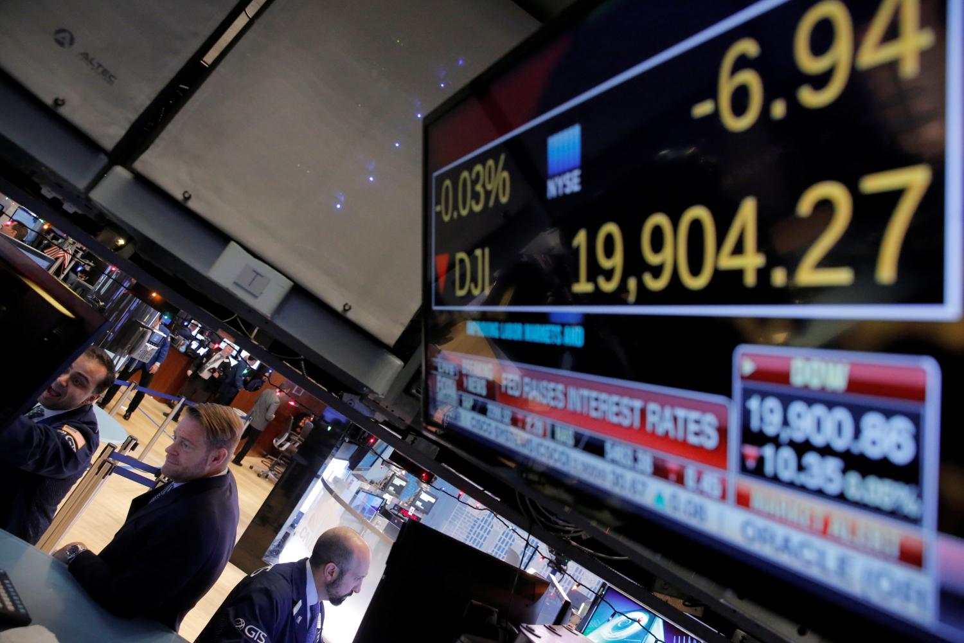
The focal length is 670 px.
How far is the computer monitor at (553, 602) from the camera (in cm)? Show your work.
Opposite edges: (551, 574), (551, 624)
True span ≈ 27.9 cm
Span in the image = 624 − 574 = 50 px
Depth = focal length × true span / span in the image = 670 × 27.9 / 50 = 373.9 cm
